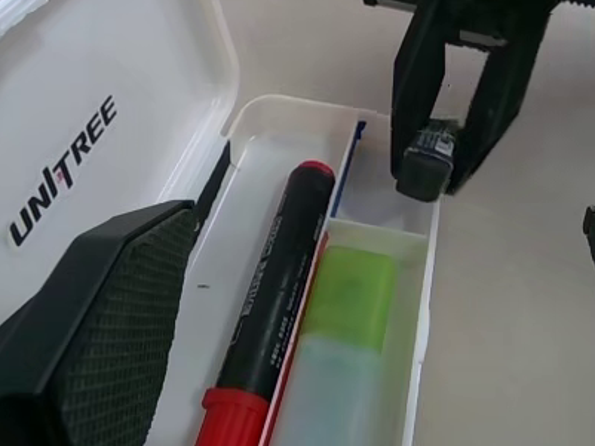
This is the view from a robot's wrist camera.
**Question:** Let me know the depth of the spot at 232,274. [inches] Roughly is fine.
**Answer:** Estimated at 8 inches.

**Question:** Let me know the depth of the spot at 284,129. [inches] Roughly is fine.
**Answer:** Estimated at 10 inches.

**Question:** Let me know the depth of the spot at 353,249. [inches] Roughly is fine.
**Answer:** Estimated at 8 inches.

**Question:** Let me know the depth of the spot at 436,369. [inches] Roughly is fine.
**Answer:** Estimated at 8 inches.

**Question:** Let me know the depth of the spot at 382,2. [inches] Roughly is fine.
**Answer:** Estimated at 10 inches.

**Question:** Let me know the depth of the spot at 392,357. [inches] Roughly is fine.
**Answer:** Estimated at 7 inches.

